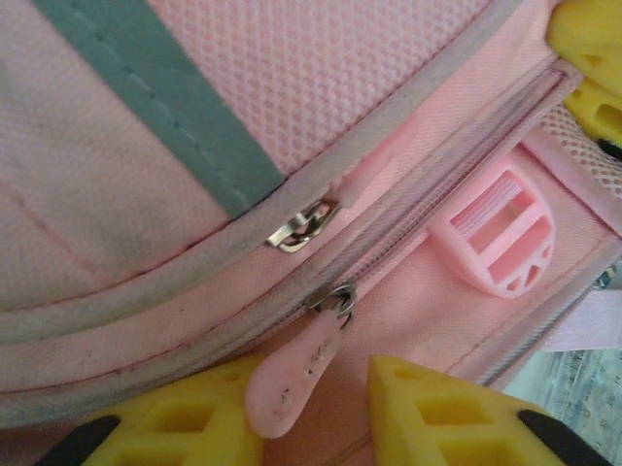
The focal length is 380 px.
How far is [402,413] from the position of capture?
0.210 feet

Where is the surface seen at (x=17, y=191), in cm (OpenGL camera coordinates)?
(-4.3, 0.6, -5.5)

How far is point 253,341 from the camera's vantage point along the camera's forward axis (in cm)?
8.0

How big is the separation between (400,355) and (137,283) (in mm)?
68

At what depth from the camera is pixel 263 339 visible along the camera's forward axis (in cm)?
8.2

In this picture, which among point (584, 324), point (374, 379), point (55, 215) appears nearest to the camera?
point (55, 215)

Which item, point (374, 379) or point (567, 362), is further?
point (567, 362)

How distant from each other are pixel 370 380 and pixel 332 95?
0.063 metres

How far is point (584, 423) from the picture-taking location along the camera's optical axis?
16.4cm

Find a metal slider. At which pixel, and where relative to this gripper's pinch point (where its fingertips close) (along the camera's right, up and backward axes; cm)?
(335, 299), offset (0.4, 2.0, 0.9)

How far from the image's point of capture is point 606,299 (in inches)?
6.10

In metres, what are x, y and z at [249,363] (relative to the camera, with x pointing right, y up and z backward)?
(-0.014, -0.029, -0.083)

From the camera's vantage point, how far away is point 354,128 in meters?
0.064

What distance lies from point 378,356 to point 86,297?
61 millimetres

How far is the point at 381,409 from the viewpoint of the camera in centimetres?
7.5

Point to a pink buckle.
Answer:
[496, 233]

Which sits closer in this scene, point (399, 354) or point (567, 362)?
point (399, 354)

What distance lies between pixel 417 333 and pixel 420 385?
0.101ft

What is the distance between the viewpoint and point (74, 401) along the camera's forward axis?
2.65 inches
